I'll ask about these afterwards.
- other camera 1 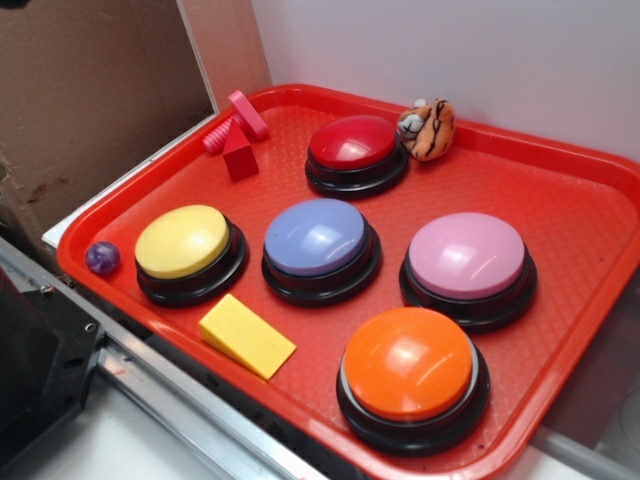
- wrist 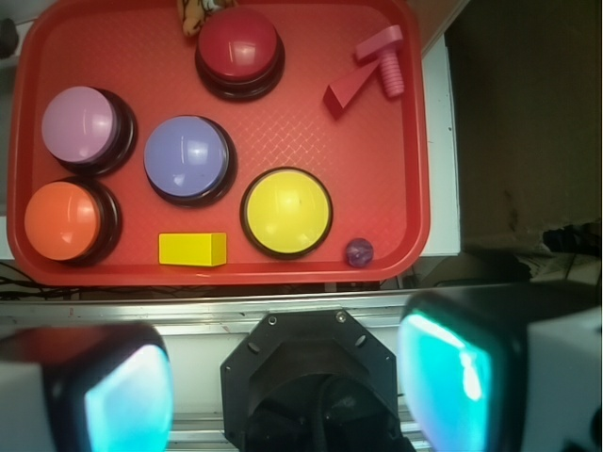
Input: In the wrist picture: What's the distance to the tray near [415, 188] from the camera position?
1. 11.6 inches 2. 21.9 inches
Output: 1.
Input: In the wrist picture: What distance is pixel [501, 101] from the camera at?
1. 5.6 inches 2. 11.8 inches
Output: 2.
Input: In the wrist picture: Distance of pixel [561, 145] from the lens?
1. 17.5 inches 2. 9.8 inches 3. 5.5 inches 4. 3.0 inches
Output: 2.
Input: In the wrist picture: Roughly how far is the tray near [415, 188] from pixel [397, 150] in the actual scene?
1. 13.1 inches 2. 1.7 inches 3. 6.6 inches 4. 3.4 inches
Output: 2.
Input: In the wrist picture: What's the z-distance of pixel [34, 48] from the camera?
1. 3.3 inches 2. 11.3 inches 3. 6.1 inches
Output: 2.
